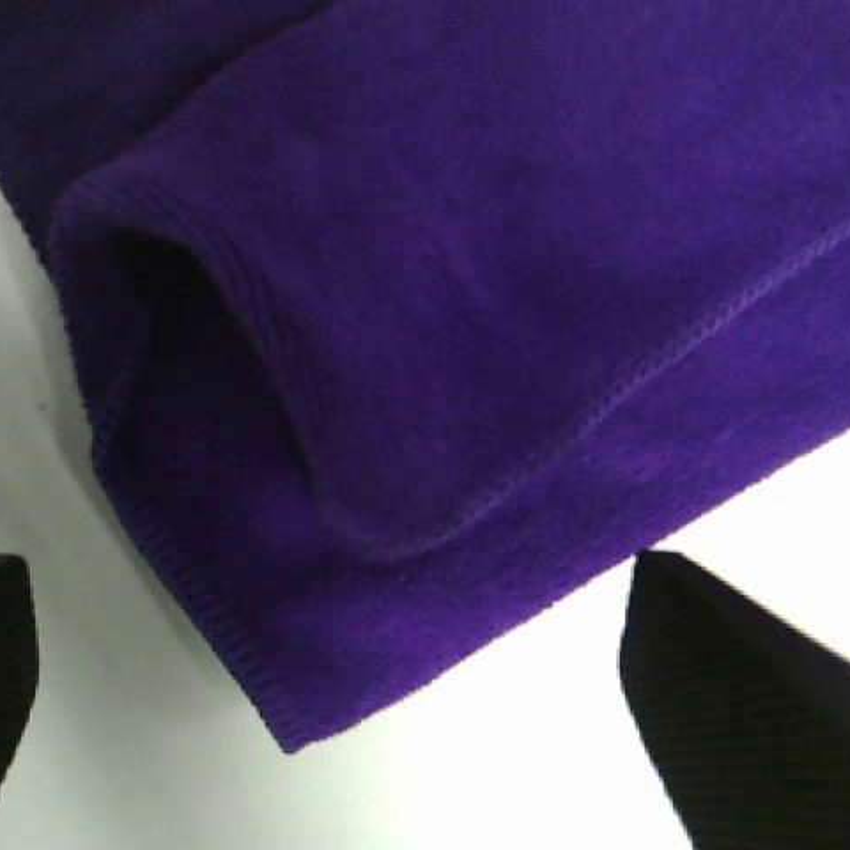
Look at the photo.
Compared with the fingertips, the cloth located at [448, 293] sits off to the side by 0.02 metres right.
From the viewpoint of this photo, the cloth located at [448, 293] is 0.15 metres away.
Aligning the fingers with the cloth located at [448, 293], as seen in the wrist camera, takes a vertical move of 0.03 metres up.
